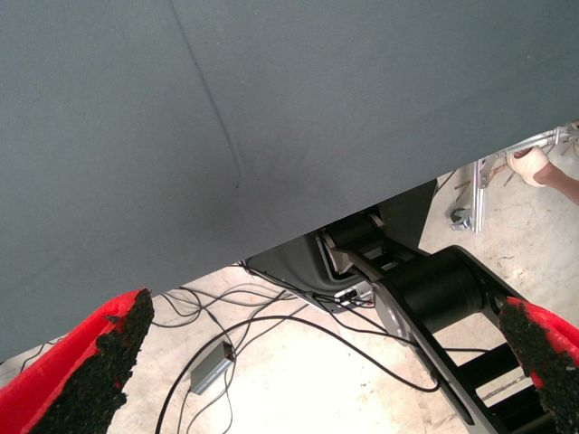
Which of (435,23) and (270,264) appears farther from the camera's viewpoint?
(270,264)

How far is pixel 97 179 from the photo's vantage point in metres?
0.247

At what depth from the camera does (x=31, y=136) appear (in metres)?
0.226

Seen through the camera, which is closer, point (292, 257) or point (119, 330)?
point (119, 330)

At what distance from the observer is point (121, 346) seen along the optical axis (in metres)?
0.078

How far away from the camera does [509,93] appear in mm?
326

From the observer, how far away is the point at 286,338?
1553 mm

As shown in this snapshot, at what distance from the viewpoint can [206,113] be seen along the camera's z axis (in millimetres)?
251

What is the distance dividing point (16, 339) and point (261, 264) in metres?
0.788

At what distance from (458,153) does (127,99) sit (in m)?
0.286

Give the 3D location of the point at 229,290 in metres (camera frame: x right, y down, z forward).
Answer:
(-0.262, 0.274, 1.402)

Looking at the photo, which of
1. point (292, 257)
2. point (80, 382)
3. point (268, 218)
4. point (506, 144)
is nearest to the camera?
point (80, 382)

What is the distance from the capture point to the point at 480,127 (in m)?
0.332

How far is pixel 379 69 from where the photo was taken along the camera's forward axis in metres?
0.279

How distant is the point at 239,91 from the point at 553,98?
30.8 cm

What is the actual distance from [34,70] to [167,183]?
0.103 m

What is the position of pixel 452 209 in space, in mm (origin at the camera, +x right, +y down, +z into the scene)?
(685, -54, 1533)

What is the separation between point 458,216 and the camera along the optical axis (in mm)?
1537

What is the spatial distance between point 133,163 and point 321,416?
190.8 cm

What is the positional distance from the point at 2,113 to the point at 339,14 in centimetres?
23.2

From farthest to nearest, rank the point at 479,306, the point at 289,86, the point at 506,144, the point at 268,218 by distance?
the point at 479,306 → the point at 506,144 → the point at 268,218 → the point at 289,86

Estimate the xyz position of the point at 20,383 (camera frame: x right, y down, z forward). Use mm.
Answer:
(-49, 29, 62)

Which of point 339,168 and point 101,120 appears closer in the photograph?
point 101,120
